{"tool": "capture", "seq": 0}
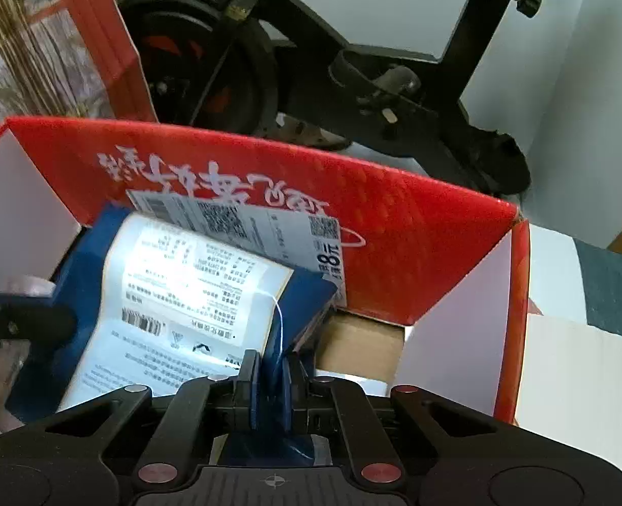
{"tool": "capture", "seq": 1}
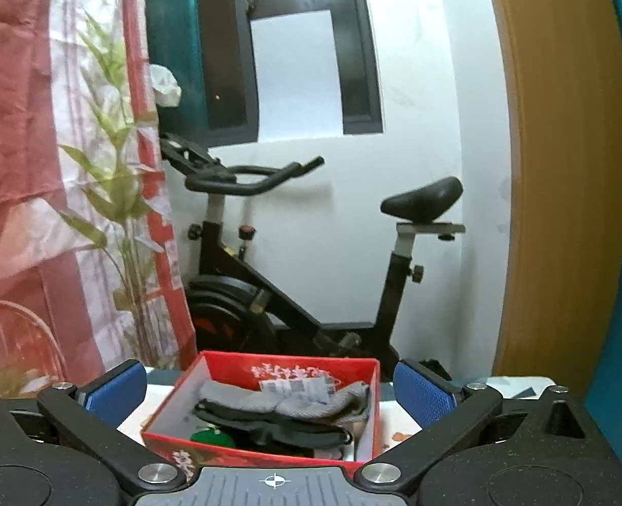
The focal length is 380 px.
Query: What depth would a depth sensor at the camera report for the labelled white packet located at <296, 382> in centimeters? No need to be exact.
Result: About 62 cm
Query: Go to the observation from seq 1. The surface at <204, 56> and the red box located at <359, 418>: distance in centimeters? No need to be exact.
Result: About 156 cm
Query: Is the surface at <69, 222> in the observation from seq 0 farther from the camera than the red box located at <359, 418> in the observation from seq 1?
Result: No
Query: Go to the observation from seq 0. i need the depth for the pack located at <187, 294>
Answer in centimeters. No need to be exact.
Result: About 17 cm
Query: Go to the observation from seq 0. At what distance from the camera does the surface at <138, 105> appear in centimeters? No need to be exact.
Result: About 68 cm
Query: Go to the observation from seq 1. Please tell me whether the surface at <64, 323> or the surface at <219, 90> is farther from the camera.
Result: The surface at <219, 90>
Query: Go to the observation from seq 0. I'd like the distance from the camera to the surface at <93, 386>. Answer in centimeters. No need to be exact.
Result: About 17 cm
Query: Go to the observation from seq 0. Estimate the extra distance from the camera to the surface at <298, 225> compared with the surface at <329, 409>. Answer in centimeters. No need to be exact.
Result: About 9 cm
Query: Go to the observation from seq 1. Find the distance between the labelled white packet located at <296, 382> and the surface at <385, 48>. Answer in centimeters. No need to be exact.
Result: About 114 cm
